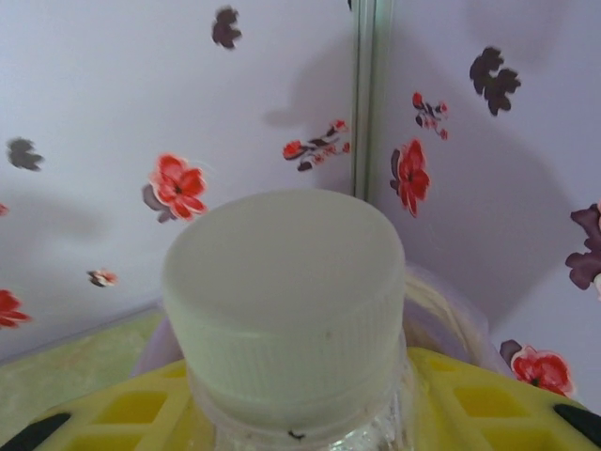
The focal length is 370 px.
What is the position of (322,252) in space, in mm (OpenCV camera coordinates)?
(4, 5, 67)

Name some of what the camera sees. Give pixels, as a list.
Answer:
- clear bottle (282, 301)

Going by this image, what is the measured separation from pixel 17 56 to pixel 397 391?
452mm

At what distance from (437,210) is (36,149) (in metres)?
0.482

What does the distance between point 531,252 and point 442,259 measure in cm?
15.6

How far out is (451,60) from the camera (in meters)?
0.350

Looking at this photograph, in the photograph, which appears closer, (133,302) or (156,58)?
(156,58)

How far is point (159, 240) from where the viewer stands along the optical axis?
0.562m

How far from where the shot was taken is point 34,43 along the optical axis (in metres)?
0.349

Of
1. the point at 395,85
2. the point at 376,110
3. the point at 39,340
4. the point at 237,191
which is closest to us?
the point at 395,85

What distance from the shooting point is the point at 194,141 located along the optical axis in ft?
1.555

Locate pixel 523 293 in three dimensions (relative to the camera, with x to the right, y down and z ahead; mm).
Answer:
(218, 67, 359)

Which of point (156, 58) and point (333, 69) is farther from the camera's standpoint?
point (333, 69)

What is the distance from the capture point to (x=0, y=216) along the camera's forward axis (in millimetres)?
450

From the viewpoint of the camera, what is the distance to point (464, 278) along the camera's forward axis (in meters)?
0.450

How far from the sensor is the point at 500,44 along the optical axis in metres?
0.292

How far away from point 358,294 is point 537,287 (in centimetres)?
35.5

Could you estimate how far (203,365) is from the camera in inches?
2.41
